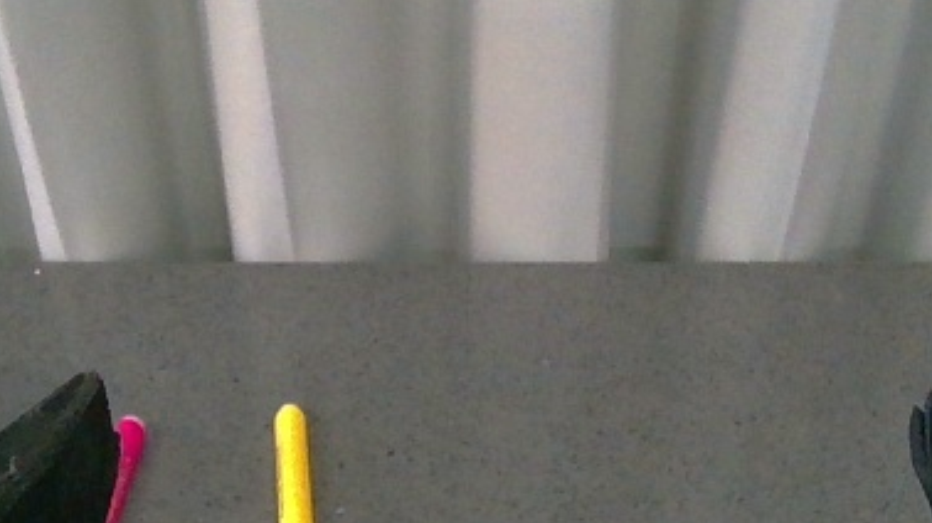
To open up the sideways distance to the yellow pen at pixel [297, 509], should the arm shift right or left as seen by the wrist camera? -> right
Suppose someone at the camera is told the pink pen at pixel [136, 435] is rightward of the yellow pen at pixel [297, 509]. Were they told the truth? -> no
